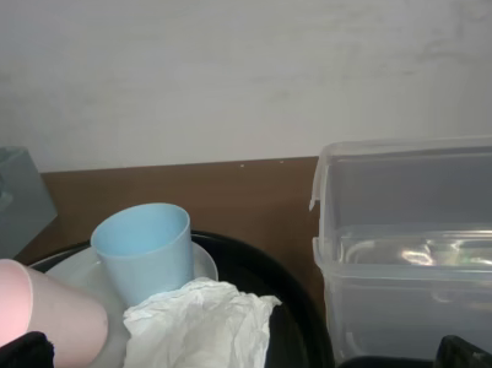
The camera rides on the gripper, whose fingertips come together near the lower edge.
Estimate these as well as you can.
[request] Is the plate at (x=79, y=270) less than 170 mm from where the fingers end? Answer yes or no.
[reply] No.
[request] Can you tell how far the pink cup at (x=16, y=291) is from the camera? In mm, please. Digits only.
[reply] 278
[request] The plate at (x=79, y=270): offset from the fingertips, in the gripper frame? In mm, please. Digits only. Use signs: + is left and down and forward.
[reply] [167, 156, 271]
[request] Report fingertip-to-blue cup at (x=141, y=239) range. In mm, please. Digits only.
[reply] 266
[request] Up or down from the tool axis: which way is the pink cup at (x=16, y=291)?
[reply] down
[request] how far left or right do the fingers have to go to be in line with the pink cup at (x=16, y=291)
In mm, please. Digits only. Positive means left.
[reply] 158
